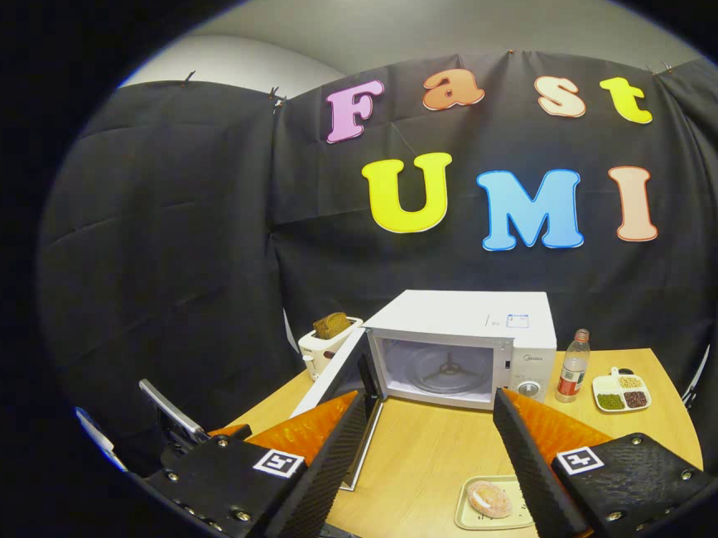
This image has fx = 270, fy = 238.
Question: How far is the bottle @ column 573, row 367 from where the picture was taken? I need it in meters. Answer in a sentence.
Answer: The estimated depth of the bottle @ column 573, row 367 from the camera is 0.388 meters.

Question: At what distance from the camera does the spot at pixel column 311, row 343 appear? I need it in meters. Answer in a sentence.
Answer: From where the picture was taken, the spot at pixel column 311, row 343 is about 0.707 meters away.

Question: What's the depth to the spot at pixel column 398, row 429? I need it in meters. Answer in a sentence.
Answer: The distance from the camera to the spot at pixel column 398, row 429 is 0.489 meters.

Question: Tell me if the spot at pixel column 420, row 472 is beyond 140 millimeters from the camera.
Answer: yep

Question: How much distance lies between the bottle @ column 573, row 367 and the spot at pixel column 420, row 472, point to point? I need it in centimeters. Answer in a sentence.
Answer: distance from the bottle @ column 573, row 367 to the spot at pixel column 420, row 472 is roughly 41.0 centimeters

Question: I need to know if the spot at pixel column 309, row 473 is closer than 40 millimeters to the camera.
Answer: nope

